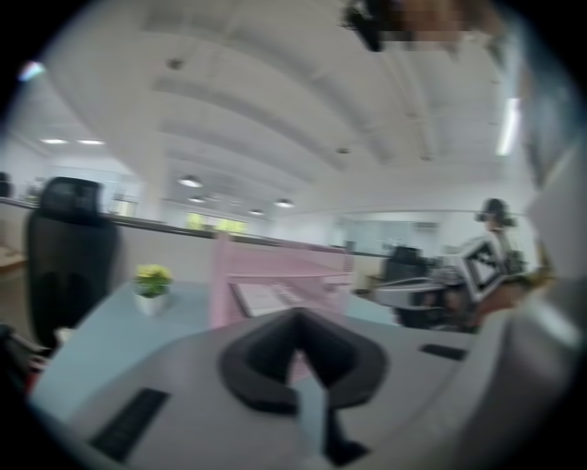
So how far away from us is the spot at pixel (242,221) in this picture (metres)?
5.46 metres.
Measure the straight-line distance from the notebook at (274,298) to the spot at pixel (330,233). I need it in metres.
4.44 metres.
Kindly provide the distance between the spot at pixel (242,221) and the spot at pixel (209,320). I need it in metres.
5.52 metres.
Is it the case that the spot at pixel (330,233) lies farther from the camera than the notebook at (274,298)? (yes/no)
Yes.
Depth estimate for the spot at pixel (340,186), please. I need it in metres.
4.02 metres.
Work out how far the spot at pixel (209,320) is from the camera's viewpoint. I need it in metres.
0.35 metres.
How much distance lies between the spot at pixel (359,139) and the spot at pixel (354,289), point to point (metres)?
3.03 metres.
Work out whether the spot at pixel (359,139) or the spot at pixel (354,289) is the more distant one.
The spot at pixel (359,139).
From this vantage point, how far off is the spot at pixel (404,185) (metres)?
2.70 metres.
